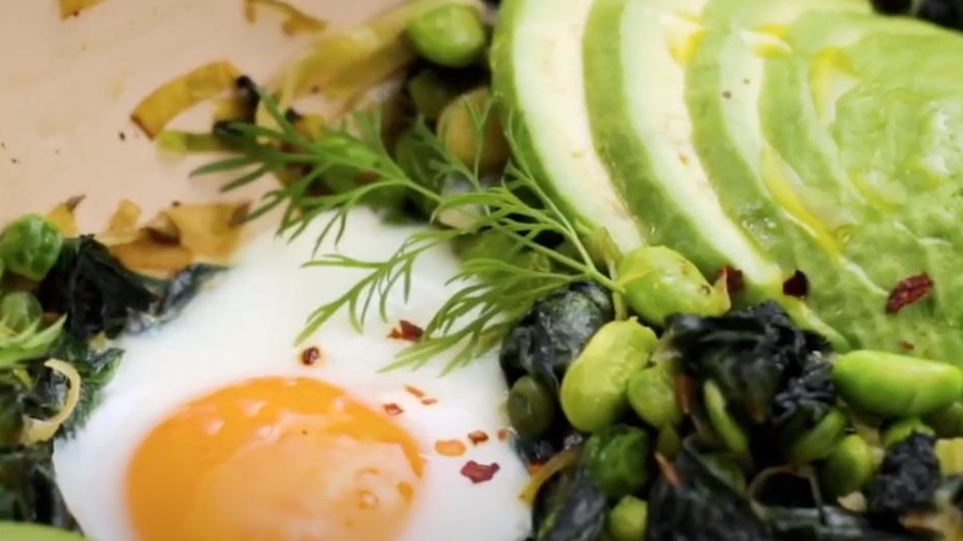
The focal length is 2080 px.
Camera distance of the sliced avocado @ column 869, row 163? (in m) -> 0.296 m
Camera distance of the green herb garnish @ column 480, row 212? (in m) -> 0.312 m
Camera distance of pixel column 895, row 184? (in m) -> 0.295 m
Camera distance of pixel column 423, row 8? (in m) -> 0.335 m
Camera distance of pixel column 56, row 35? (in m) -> 0.300 m
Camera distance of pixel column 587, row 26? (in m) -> 0.314 m
